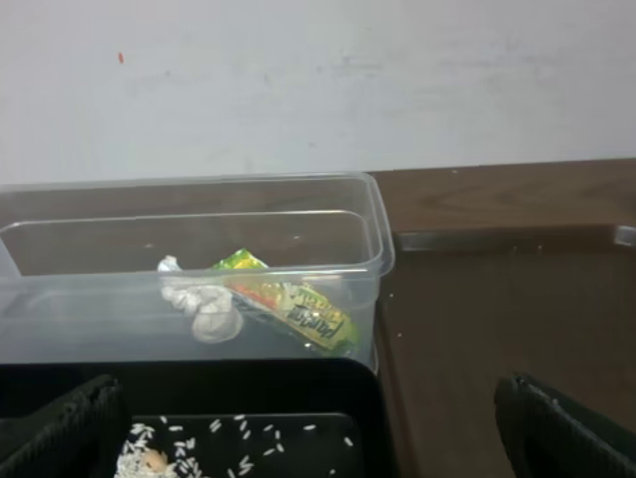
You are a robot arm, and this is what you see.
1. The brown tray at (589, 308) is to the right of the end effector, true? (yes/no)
yes
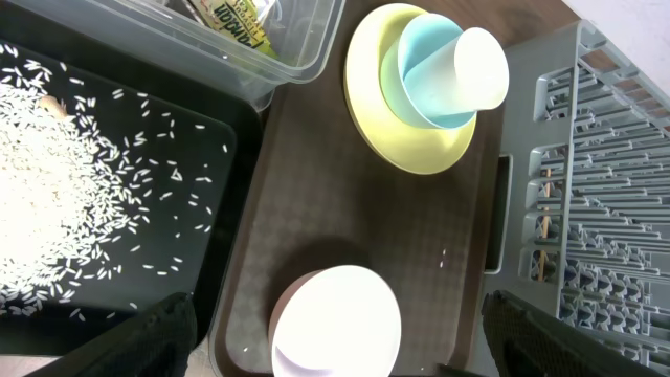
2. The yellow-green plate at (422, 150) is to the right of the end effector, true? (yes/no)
yes
